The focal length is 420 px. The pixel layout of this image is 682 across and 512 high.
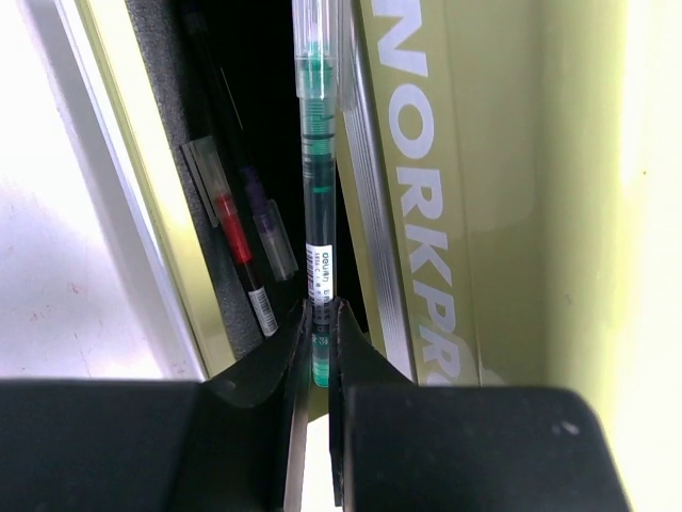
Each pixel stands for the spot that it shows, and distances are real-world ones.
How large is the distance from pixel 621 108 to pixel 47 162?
0.23m

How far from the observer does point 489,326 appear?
102 mm

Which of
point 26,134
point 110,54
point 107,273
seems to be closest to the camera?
point 110,54

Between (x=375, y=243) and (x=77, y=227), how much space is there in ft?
0.52

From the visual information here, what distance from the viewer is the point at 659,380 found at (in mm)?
91

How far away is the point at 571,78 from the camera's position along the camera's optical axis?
66 mm

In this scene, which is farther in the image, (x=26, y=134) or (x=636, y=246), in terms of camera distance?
(x=26, y=134)

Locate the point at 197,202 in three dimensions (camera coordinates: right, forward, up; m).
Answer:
(-0.073, 0.212, 0.031)

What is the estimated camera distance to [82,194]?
0.672 ft

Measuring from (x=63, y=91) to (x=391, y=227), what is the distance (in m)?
0.17

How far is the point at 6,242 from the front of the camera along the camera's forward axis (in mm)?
194

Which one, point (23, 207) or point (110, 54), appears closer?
point (110, 54)

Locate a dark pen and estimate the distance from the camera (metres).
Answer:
(266, 224), 0.224 metres

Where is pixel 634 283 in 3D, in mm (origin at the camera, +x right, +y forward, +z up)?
(56, 79, -4)

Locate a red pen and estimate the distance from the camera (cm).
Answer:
(237,240), 21.8 cm

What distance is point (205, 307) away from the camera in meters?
0.17

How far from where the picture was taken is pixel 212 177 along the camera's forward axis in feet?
0.68

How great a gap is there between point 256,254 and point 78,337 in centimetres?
10.3

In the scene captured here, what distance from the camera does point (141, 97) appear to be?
139 millimetres
